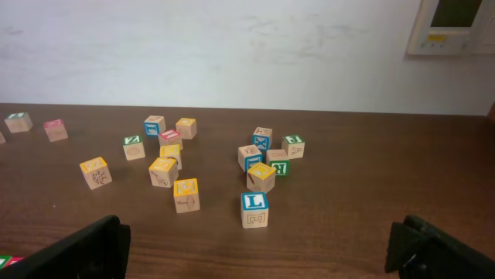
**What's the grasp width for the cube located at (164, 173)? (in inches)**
1.6 in

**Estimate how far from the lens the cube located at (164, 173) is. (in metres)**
0.364 m from the camera.

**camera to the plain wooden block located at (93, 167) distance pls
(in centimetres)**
It's 36.9 cm away.

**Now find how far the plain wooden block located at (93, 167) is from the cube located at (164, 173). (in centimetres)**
~10.7 cm

